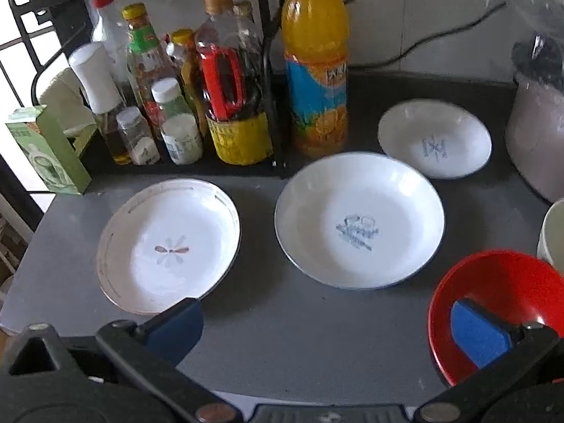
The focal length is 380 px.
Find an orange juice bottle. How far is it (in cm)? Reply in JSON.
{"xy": [316, 57], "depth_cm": 42.3}
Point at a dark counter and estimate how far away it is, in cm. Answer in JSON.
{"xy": [322, 330], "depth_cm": 39.5}
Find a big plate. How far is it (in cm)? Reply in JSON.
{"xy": [359, 219], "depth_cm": 47.7}
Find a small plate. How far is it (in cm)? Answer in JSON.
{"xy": [434, 139], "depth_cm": 56.7}
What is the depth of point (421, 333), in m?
0.39
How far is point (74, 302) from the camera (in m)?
0.42
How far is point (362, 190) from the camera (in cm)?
50.2
